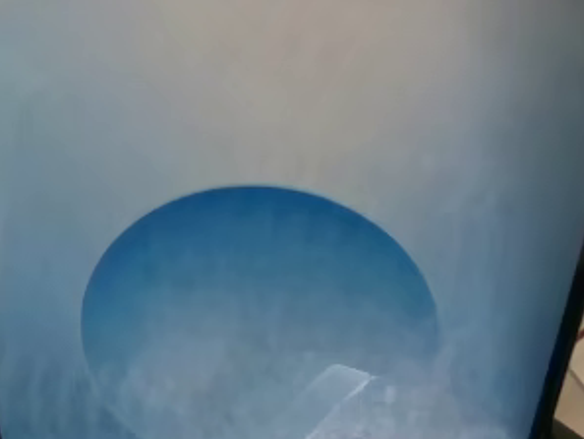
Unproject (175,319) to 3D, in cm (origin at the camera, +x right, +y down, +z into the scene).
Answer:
(-1.4, 1.2, 7.8)

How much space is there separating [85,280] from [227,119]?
0.03 meters

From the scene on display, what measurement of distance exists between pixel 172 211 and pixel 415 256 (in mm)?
28

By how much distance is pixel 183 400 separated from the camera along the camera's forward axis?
0.08 meters

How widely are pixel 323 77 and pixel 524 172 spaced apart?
0.079 feet

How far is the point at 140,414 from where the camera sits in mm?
83

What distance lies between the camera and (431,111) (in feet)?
0.22

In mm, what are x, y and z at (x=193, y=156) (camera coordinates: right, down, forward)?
(-11, -7, 69)

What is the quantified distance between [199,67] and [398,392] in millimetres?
47

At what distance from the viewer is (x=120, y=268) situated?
75 millimetres

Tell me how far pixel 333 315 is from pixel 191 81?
0.03m

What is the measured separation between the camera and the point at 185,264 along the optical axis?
7.4cm

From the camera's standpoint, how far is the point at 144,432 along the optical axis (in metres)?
0.09

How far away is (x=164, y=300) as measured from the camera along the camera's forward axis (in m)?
0.08

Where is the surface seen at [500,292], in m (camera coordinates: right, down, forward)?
(0.024, 0.009, 0.076)

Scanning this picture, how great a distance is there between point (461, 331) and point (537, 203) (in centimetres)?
1.8

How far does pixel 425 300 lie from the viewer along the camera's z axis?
0.08 meters

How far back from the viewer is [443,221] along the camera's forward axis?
0.07 meters
